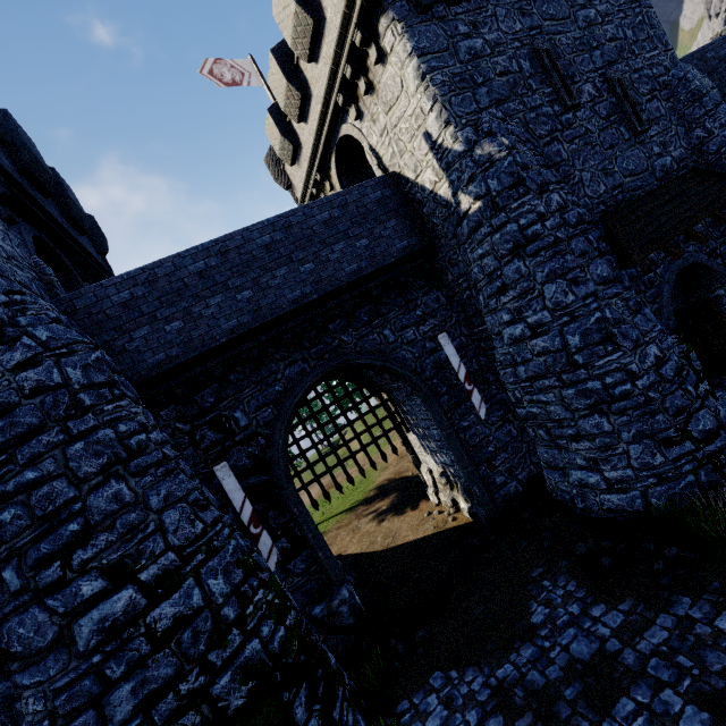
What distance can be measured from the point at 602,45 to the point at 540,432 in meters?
11.6

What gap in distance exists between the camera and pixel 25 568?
5.14m

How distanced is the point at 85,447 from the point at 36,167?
9553 mm

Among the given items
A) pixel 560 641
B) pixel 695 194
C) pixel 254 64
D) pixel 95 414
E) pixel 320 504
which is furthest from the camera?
pixel 320 504

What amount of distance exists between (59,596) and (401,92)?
495 inches

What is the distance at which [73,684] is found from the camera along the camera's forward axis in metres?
4.92

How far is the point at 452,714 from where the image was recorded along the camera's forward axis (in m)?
6.55

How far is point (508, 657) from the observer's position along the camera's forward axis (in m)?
7.02

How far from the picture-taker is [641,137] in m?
10.8

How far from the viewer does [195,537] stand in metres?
6.09

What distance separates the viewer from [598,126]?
10297mm

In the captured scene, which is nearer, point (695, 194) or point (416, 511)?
point (695, 194)

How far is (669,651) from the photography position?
5.74m

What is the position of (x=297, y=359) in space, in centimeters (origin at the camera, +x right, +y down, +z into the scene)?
(-181, -11, 1007)

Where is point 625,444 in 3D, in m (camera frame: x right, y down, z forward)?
(6.05, 1.87, 8.37)

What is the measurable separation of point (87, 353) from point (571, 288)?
393 inches

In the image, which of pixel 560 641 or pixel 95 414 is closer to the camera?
pixel 95 414

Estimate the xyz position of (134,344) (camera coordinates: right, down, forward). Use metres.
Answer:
(-5.47, -0.45, 8.69)

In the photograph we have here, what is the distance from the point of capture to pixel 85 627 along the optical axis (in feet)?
16.4

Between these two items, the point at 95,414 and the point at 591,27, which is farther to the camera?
the point at 591,27

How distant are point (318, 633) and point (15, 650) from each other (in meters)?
6.30

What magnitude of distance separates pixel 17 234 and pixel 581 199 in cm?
1425

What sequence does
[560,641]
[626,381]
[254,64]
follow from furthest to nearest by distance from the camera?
1. [254,64]
2. [626,381]
3. [560,641]
